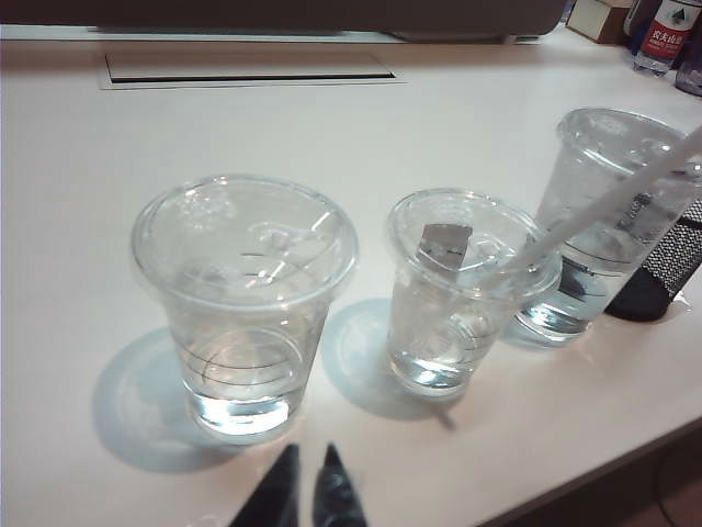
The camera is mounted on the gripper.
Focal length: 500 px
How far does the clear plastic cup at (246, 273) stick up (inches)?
5in
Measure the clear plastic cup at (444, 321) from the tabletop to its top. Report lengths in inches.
4in
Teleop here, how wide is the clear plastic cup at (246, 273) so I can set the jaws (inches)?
3in
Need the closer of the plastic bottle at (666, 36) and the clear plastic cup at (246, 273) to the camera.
the clear plastic cup
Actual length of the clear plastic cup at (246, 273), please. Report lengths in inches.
5in
